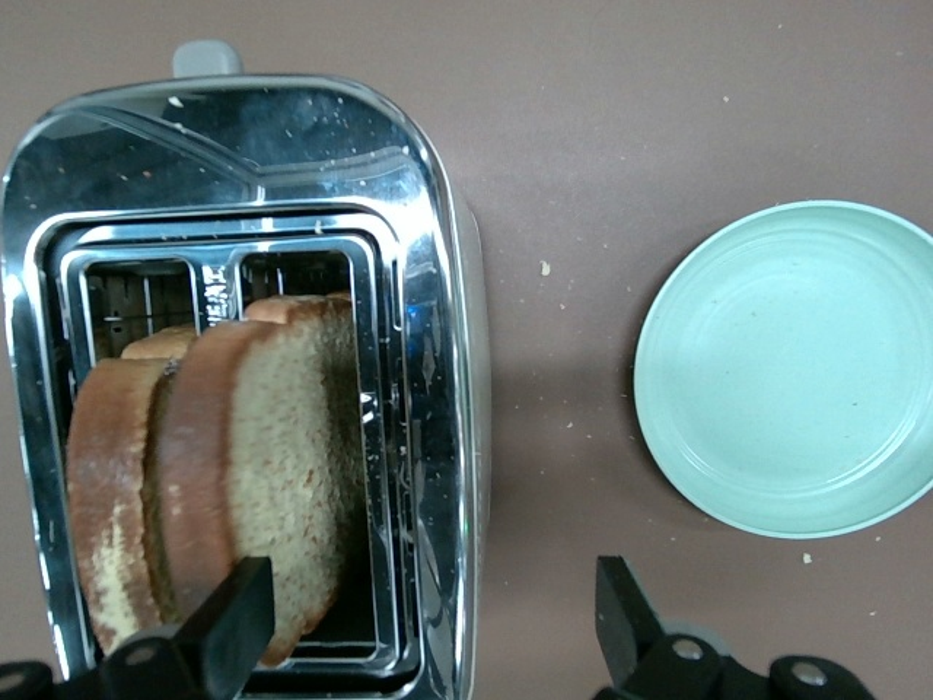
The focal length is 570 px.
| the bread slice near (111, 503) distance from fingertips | 89 millimeters. |
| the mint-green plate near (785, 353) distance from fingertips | 277 millimeters. |
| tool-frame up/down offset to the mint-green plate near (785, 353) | 48 millimeters up. |
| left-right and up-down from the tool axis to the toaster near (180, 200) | 80 millimeters left / 109 millimeters up. |
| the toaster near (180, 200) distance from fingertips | 137 millimeters. |
